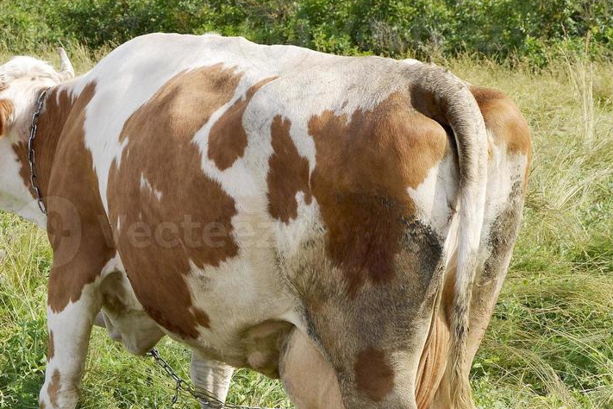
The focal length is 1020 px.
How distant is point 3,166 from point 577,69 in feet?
18.8

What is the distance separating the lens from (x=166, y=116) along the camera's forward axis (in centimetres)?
327

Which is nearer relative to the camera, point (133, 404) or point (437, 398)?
point (437, 398)

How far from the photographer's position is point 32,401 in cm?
431

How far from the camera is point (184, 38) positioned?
375cm

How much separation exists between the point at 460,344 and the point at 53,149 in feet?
7.08

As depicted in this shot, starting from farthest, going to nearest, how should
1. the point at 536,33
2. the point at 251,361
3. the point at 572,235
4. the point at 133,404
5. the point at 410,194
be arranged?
the point at 536,33, the point at 572,235, the point at 133,404, the point at 251,361, the point at 410,194

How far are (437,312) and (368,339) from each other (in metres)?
0.21

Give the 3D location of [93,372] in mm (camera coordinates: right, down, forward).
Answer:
(-945, 746, 4506)

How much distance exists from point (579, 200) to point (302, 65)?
10.6ft

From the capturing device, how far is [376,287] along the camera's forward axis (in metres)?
2.65

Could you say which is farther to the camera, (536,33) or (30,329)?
(536,33)

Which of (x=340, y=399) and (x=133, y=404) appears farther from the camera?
(x=133, y=404)

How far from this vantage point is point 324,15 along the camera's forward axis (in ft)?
41.5

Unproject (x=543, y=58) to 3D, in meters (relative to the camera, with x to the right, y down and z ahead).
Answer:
(2.54, -1.56, 10.93)

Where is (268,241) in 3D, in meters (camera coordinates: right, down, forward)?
(-0.11, 0.10, 2.87)

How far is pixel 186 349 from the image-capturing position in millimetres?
4792

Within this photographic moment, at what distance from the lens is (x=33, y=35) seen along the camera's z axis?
12.5 meters

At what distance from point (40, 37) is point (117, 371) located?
9123 mm

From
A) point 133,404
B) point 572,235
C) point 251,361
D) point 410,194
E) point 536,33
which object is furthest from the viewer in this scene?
point 536,33

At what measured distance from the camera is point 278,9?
13250mm

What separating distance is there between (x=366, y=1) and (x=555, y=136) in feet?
19.4

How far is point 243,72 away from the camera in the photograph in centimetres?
322
